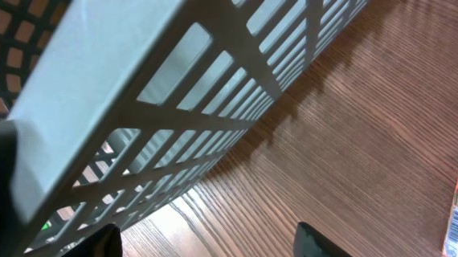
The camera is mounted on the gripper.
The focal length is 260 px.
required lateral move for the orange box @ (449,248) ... Right.
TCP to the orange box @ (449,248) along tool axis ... 3.5 in.
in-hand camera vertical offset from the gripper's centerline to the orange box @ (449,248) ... Down by 4.1 in.
